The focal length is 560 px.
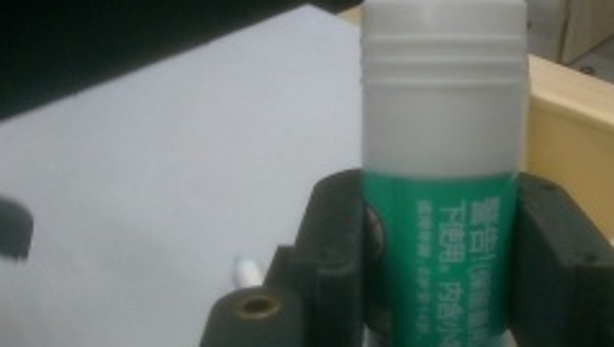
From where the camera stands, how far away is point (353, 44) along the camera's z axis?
20.40 inches

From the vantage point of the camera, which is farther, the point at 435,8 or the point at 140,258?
the point at 140,258

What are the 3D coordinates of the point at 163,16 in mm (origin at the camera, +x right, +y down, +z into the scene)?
(-245, -273, 1017)

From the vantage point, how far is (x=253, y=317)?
2.60 inches

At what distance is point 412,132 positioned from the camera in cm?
7.7

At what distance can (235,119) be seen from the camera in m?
0.438

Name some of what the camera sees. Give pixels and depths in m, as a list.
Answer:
- green glue stick [443, 227]: 0.077 m

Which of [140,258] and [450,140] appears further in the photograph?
[140,258]

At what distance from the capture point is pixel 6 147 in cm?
44.0

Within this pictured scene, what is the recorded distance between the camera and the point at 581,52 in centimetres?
174.8

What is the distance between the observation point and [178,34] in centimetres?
105.2

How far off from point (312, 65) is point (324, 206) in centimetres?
42.1

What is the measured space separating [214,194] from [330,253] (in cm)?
30.3

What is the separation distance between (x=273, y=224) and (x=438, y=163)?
268 millimetres

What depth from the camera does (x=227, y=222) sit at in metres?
0.346

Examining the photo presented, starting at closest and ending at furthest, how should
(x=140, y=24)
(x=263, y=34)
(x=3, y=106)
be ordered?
(x=263, y=34), (x=3, y=106), (x=140, y=24)

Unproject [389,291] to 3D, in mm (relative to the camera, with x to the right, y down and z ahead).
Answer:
(12, 18, 83)
